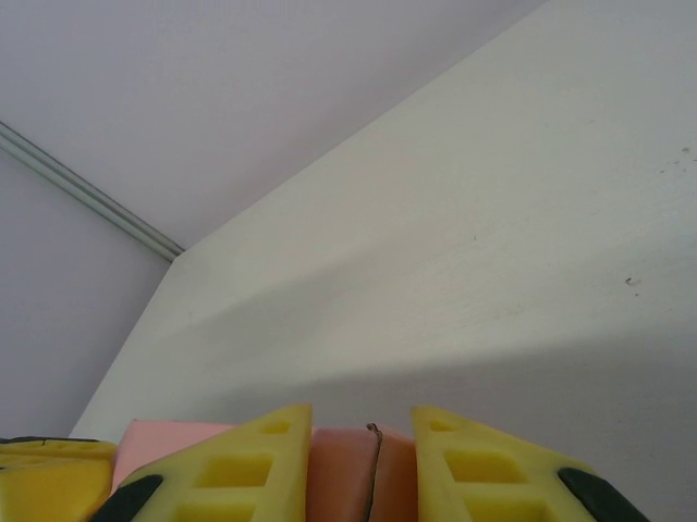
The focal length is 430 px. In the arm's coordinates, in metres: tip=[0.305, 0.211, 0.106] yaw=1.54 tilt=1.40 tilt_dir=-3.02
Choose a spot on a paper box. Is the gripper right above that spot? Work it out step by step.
Paper box: at (361, 473)
Spot straight below the gripper: (355, 422)
Offset right in the picture ≈ 0.003 m
Offset up in the picture ≈ -0.012 m
Picture right, in the arm's axes = (cos(yaw), sin(yaw)) = (cos(1.54), sin(1.54)) = (0.031, 1.000)
Picture up, in the arm's axes = (-sin(yaw), cos(yaw)) = (-1.000, 0.031)
Move = offset right × picture right + offset up × picture up = 0.003 × (0.031, 1.000) + (-0.012) × (-1.000, 0.031) = (0.012, 0.003) m
Goal = tip + move = (0.305, 0.211) + (0.012, 0.003) = (0.317, 0.214) m
Length of the move = √(0.012² + 0.003²) = 0.012 m
Lined up (within 0.02 m)? 0.012 < 0.02, so yes
